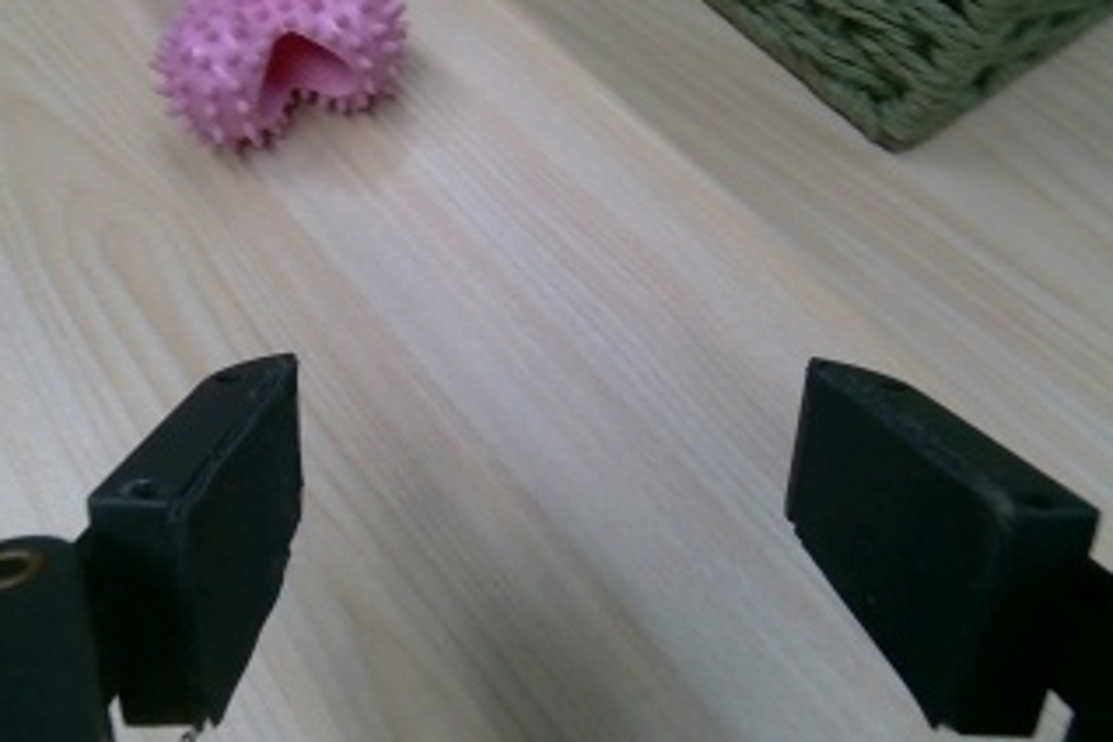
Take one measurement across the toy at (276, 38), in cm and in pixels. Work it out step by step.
Physical size ≈ 5.4 cm
Endpoints: (162, 38), (404, 38)
Apparent size = 404 - 162 = 242 px
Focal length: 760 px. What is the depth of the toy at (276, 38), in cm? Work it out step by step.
Depth = focal length · physical size / apparent size = 760 · 5.4 / 242 = 17.0 cm
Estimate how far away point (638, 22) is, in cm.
20.4
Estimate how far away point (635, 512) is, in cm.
14.7
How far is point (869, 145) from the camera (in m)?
0.185
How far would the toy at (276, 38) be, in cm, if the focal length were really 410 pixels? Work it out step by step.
Depth = focal length · physical size / apparent size = 410 · 5.4 / 242 = 9.1 cm
